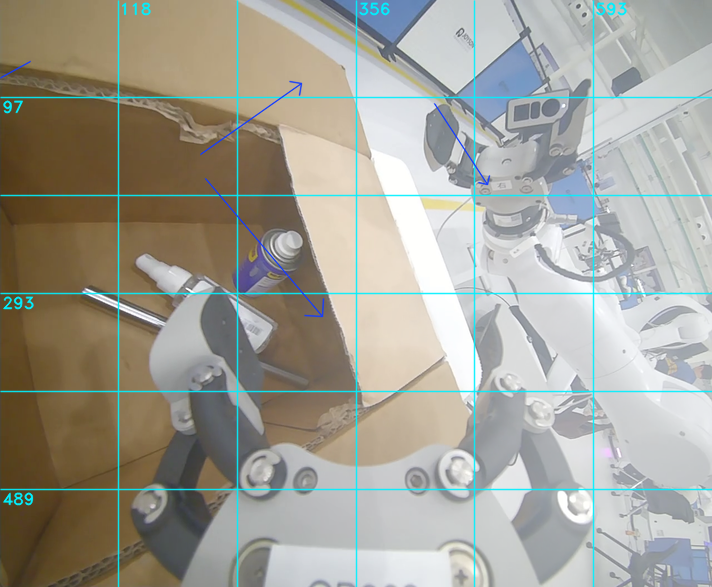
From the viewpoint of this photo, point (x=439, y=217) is two hundred eighteen centimetres away.
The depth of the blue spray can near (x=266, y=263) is twenty-four centimetres.
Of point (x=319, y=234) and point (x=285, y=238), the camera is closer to point (x=319, y=234).
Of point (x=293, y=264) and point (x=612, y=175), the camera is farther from point (x=612, y=175).
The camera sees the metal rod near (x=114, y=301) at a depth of twenty-two centimetres.
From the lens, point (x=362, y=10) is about two hundred one centimetres away.
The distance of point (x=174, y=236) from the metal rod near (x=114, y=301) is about nine centimetres.
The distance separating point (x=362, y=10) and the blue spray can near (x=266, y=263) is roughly two hundred eighty-seven centimetres.
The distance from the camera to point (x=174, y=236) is twenty-seven centimetres.
